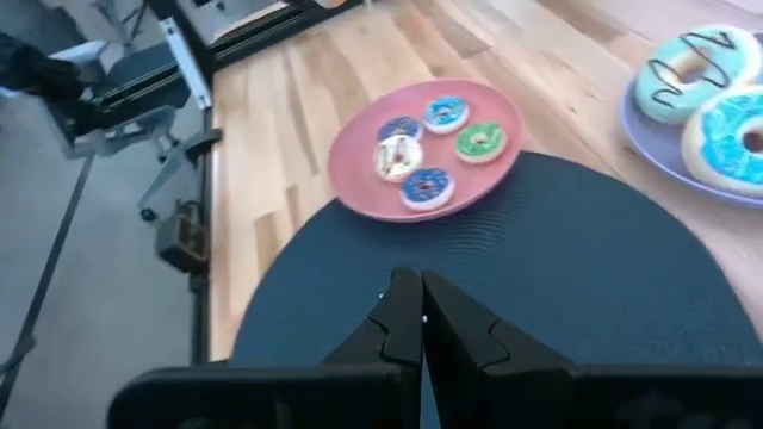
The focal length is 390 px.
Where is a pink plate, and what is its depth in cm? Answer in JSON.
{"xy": [366, 194], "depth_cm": 38.7}
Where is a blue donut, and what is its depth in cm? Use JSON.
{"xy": [425, 185], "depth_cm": 36.3}
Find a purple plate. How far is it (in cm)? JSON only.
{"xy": [656, 137], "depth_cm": 33.1}
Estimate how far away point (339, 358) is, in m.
0.061
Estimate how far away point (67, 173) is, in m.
2.474
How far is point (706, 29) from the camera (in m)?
0.316
